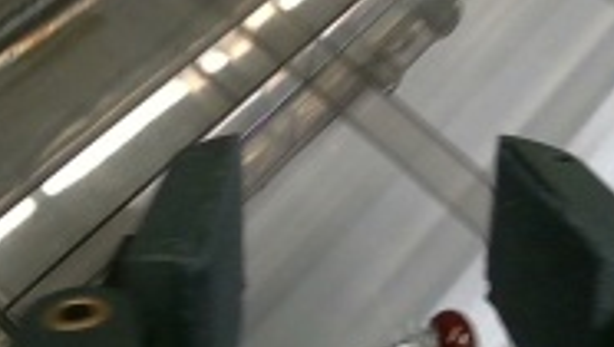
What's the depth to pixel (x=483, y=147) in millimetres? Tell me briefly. Roughly 195 millimeters.
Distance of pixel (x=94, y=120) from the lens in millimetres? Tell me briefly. It's roughly 103 millimeters from the lens.
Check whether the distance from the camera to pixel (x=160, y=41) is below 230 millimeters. yes
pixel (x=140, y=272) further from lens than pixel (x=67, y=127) no
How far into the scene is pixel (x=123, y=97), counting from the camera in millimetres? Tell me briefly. Close to 105 millimeters.
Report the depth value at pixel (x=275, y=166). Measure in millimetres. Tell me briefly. Depth: 185 millimeters.
